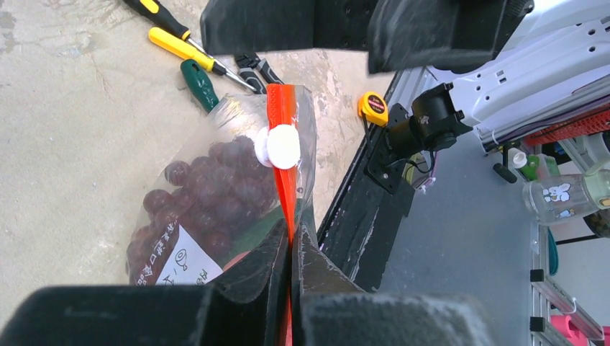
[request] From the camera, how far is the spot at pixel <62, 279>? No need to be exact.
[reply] ~27 cm.
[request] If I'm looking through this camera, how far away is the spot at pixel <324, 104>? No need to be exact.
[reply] ~52 cm.
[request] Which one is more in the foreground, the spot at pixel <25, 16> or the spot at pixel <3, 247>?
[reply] The spot at pixel <3, 247>.
